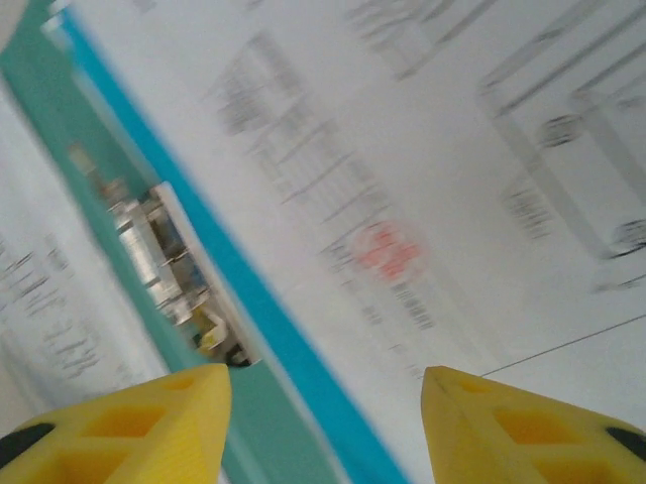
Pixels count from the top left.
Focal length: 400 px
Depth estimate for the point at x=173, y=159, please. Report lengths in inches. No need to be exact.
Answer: 7 in
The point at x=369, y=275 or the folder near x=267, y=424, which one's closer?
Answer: the point at x=369, y=275
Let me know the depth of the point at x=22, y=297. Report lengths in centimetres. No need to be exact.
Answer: 29 cm
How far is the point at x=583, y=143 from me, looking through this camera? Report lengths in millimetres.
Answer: 110 mm
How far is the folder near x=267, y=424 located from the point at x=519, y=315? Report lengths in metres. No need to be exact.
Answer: 0.14 m
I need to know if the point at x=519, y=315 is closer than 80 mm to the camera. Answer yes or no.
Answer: no
